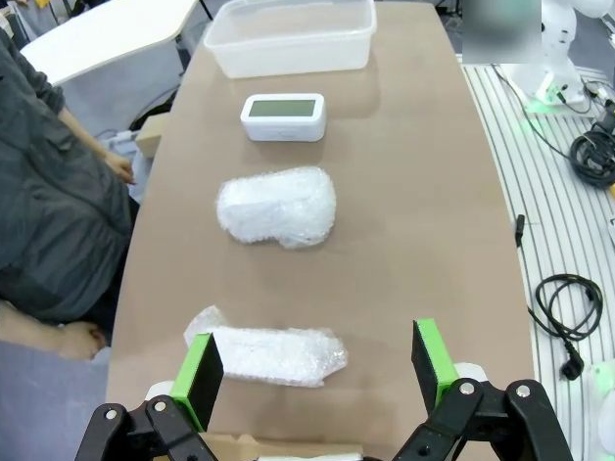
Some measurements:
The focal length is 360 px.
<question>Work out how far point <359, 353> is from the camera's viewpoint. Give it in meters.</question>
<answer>Looks like 0.420 meters.</answer>
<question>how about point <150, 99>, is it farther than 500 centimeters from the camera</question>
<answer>No.</answer>
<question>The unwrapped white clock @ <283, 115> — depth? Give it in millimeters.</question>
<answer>Looks like 554 millimeters.</answer>
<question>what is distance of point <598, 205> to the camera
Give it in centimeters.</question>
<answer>The camera is 59.2 centimeters from point <598, 205>.</answer>
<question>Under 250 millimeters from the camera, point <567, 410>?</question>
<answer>No.</answer>
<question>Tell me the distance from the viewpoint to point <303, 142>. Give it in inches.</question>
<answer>22.9 inches.</answer>
